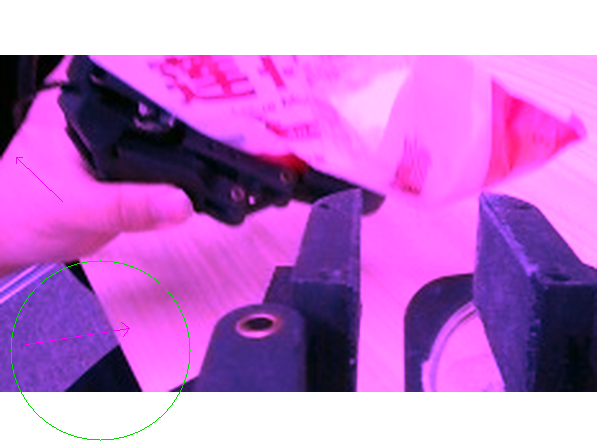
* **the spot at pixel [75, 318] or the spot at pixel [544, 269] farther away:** the spot at pixel [75, 318]
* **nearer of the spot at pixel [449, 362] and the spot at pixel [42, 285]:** the spot at pixel [449, 362]
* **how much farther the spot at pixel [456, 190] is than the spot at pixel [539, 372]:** 11.5 centimeters
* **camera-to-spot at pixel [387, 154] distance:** 17.6 centimeters
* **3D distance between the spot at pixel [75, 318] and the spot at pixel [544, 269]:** 129.3 centimeters
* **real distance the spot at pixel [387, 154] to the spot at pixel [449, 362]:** 7.6 centimeters
